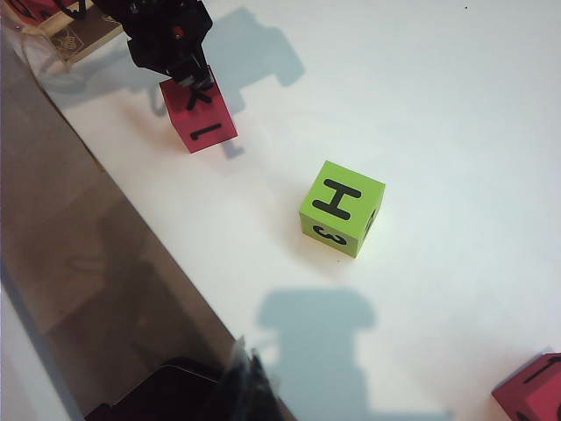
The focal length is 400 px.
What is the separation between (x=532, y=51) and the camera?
40.1cm

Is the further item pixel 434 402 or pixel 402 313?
pixel 402 313

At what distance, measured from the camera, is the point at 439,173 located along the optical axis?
35.9cm

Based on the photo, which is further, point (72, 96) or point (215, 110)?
point (72, 96)

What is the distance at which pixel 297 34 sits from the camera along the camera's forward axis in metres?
0.45

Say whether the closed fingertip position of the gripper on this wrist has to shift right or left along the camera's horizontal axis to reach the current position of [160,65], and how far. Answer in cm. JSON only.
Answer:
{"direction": "left", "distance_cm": 8.1}

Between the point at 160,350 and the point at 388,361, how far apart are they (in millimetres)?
907

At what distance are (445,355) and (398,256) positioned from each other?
0.08 metres

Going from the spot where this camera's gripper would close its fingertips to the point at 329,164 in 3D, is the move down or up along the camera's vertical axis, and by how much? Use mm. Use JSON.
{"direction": "up", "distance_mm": 73}

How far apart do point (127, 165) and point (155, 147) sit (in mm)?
32

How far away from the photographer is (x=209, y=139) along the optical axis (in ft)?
1.27

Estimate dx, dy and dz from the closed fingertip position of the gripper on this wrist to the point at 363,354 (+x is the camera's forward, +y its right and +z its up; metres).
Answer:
(0.209, 0.068, -0.074)

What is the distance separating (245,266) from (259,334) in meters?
0.06

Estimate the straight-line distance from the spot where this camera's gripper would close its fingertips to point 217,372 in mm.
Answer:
999

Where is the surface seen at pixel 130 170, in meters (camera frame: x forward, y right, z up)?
(0.396, -0.154, 0.038)

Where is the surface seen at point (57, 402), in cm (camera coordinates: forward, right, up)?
(32.7, -18.7, -15.8)

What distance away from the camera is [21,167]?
54.06 inches

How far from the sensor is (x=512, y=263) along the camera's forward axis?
320 millimetres

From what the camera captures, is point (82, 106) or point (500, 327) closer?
point (500, 327)

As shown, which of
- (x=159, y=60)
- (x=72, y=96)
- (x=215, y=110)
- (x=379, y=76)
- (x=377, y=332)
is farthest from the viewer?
(x=72, y=96)

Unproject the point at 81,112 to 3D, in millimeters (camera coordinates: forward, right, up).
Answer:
(434, -221, 105)

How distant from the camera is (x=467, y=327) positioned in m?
0.30

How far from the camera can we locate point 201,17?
269 mm

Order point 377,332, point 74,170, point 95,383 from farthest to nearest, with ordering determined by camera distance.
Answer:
1. point 74,170
2. point 95,383
3. point 377,332

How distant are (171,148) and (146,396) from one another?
2.299ft

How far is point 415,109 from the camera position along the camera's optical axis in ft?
1.28

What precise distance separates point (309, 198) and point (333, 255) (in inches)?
2.42
